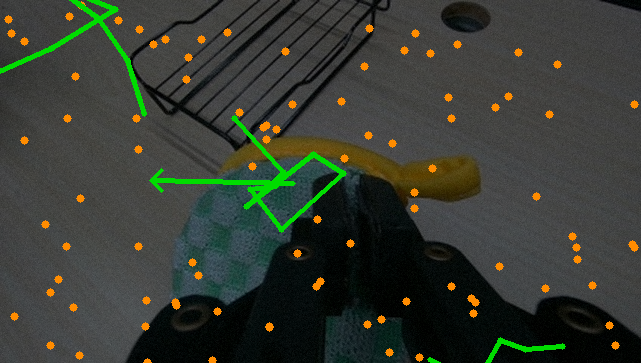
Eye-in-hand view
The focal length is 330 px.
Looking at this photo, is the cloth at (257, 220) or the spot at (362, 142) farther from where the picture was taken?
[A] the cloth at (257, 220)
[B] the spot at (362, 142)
B
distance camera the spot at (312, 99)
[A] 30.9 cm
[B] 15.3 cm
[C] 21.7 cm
A
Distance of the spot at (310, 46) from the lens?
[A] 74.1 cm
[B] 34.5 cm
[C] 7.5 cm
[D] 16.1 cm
B
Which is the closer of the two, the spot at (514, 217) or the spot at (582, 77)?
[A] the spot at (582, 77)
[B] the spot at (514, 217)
B
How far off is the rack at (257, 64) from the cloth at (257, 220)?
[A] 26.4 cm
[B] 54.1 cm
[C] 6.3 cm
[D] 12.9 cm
A
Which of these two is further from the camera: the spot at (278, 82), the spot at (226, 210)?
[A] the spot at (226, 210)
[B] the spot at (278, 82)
B
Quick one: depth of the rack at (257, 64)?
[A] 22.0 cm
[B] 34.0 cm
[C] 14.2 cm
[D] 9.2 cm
B
